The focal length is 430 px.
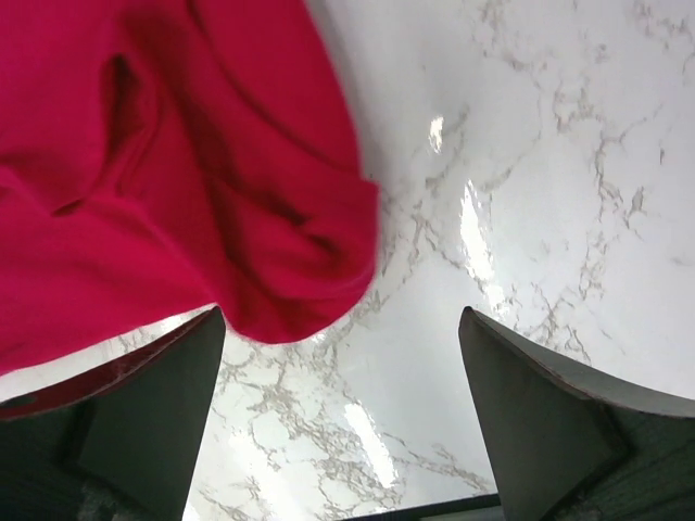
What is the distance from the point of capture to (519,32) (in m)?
0.177

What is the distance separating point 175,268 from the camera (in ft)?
0.750

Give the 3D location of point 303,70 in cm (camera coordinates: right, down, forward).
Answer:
(-1.8, -8.4, 18.6)

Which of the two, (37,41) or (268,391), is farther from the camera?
(268,391)

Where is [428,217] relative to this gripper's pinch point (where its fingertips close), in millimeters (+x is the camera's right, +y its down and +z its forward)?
(43, -43, 63)

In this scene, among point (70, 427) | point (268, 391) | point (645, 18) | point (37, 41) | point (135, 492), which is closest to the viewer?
point (70, 427)

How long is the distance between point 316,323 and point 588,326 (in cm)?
14.6

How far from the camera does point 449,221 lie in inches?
8.34

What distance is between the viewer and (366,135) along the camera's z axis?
20.0cm

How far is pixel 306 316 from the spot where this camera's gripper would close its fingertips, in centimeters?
8.1

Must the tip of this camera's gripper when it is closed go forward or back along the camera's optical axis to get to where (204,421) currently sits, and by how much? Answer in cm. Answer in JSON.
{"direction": "back", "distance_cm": 2.0}

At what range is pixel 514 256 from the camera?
0.215m

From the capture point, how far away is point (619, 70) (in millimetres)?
179

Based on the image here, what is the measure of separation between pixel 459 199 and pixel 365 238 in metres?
0.050

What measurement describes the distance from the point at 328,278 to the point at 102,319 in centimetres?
14.2

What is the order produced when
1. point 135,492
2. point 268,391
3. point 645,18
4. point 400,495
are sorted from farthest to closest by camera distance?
point 400,495
point 268,391
point 645,18
point 135,492

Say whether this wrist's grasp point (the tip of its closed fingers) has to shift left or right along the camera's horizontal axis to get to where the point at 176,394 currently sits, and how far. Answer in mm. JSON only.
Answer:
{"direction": "left", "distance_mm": 41}

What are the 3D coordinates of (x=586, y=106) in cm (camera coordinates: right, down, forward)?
(10.6, -6.8, 18.5)

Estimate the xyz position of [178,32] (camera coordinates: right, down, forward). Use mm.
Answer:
(-73, -101, 185)

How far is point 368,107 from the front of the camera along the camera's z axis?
19.5 cm

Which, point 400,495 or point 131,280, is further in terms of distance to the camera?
point 400,495

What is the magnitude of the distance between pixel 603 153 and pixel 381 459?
22.1cm

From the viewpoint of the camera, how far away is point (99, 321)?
0.817ft

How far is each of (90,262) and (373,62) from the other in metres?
0.184

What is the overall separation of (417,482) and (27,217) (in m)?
0.286

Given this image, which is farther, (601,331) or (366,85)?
(601,331)

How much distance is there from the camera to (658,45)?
174 mm
